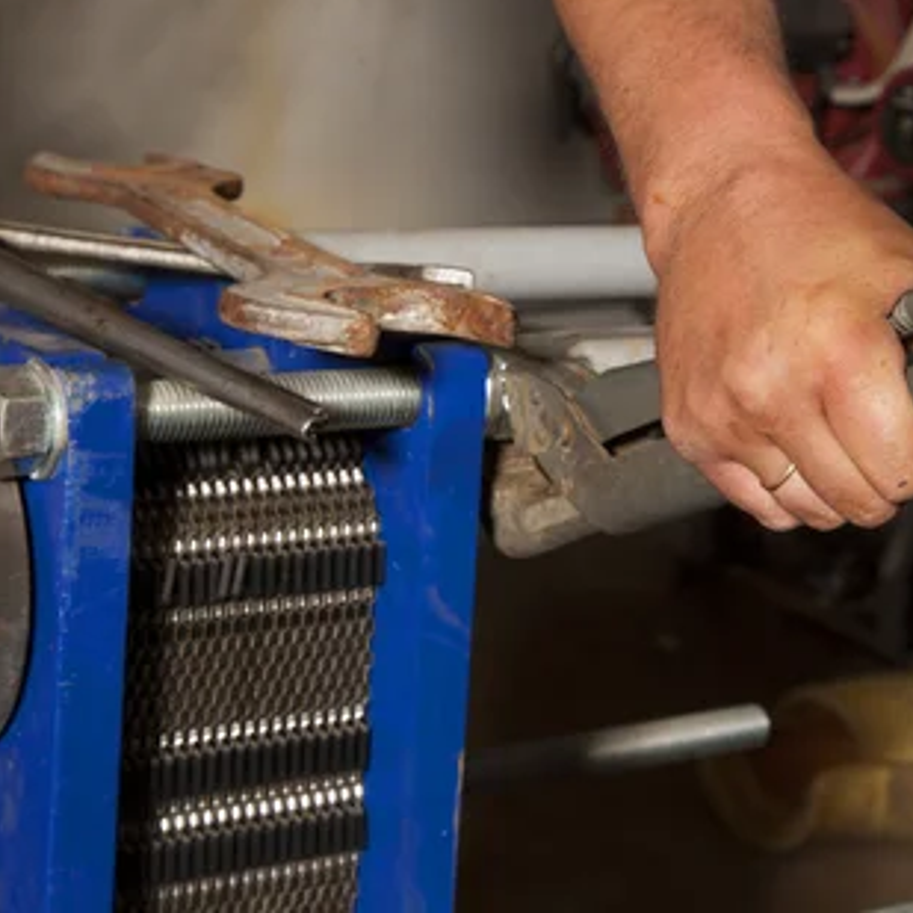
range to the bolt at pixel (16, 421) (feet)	4.5
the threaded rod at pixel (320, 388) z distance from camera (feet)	4.7
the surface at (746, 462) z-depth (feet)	4.7
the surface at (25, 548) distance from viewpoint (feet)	4.6
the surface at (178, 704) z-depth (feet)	4.8
